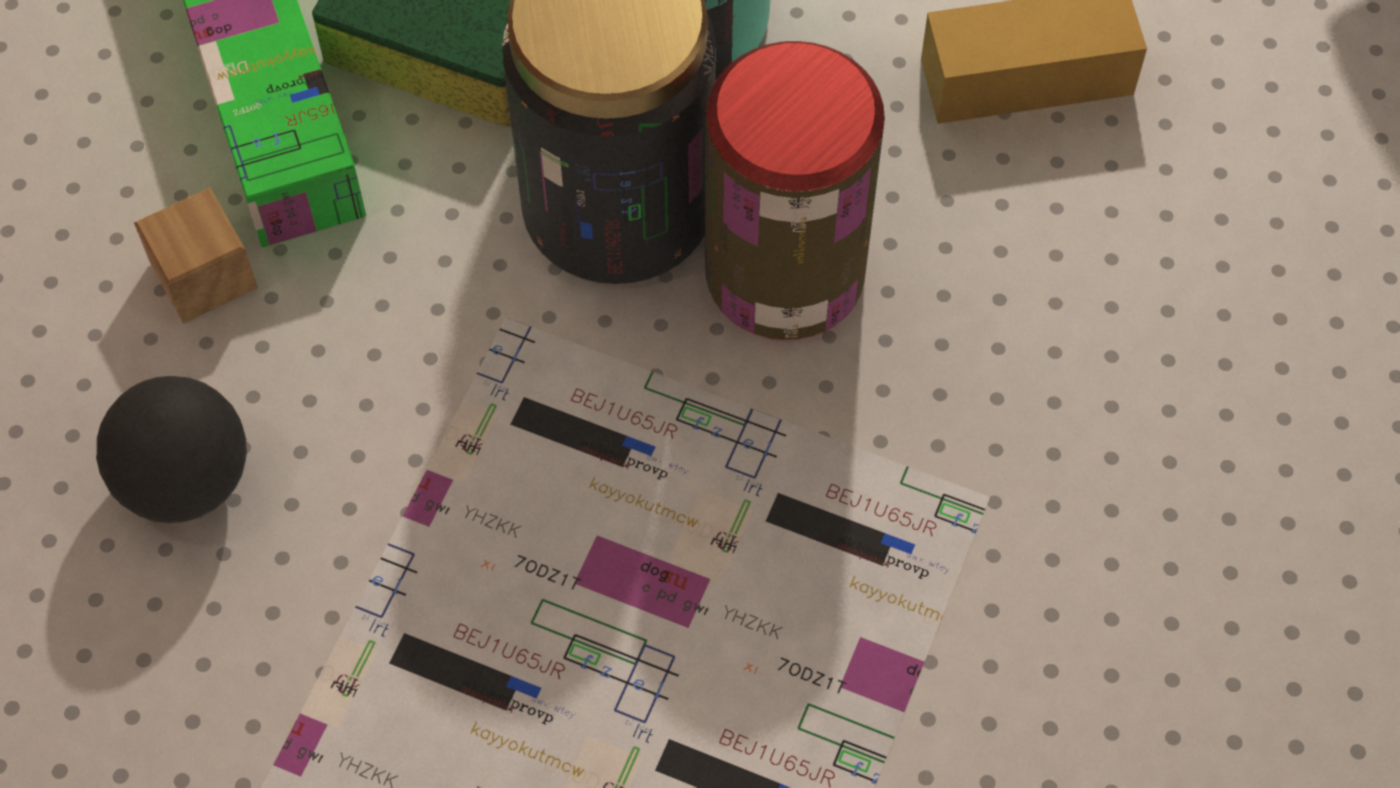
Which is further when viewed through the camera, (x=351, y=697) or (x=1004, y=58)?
(x=1004, y=58)

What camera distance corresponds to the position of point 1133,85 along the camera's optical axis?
3.338 ft

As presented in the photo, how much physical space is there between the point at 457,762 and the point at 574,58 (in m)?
0.264

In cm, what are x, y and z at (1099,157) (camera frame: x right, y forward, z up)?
(17.0, 101.0, 10.0)

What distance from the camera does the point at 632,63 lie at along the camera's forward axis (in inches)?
34.16

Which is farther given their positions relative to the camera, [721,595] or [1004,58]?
[1004,58]

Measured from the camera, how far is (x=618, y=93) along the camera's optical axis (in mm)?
862

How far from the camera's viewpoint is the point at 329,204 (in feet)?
3.208

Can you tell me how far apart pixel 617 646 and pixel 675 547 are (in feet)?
0.153

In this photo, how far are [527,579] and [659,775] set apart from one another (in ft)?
0.309

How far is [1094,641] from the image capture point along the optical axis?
909mm

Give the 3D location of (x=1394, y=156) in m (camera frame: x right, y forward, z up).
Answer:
(0.295, 1.010, 0.101)

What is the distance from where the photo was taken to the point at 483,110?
1010mm

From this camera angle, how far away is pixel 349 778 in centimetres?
88.4

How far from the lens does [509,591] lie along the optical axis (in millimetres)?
918

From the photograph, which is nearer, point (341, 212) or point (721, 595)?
point (721, 595)

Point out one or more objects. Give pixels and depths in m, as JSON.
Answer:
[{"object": "block", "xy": [1030, 55], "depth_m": 0.992}, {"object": "jar", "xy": [611, 130], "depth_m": 0.877}]

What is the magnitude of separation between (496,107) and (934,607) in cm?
28.3
